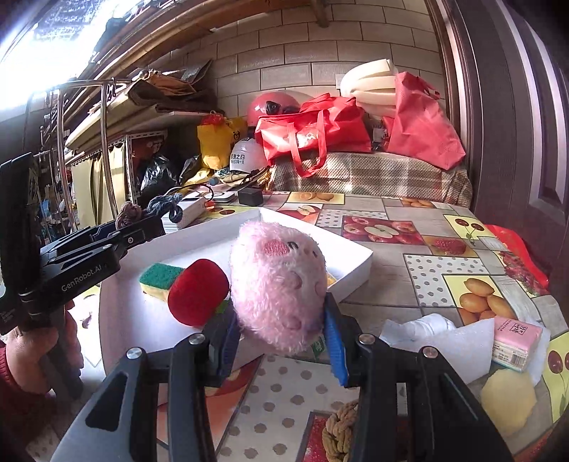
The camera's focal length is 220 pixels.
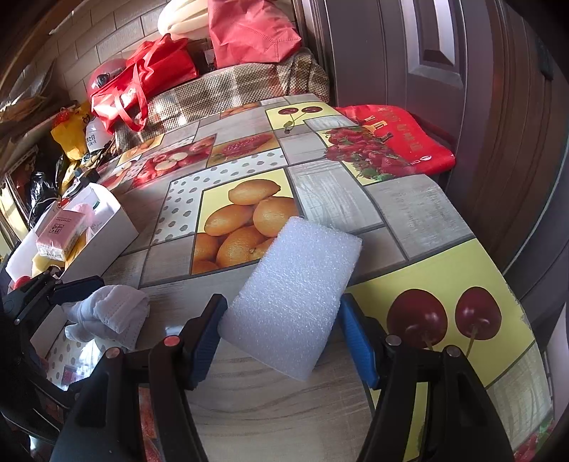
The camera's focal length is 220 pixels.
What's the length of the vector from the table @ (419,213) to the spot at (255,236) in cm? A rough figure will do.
The segment joining the table @ (419,213) and the spot at (255,236) has a length of 14 centimeters.

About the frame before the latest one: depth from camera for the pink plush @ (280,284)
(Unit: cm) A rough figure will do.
From where the picture was taken, the pink plush @ (280,284) is about 9 centimeters away.

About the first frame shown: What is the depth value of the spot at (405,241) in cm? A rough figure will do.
The spot at (405,241) lies at roughly 35 centimeters from the camera.

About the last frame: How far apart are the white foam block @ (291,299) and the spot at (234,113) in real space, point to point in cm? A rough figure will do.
From the white foam block @ (291,299) to the spot at (234,113) it is 48 centimeters.

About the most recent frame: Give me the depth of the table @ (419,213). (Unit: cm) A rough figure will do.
Along the camera's viewing axis, the table @ (419,213) is 15 centimeters out.

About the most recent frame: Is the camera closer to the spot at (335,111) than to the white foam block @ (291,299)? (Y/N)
N.

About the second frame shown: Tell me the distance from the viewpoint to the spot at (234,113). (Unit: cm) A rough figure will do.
Measured from the camera, the spot at (234,113) is 44 centimeters away.

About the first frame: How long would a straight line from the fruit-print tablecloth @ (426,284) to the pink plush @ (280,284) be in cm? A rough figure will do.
The distance from the fruit-print tablecloth @ (426,284) to the pink plush @ (280,284) is 25 centimeters.

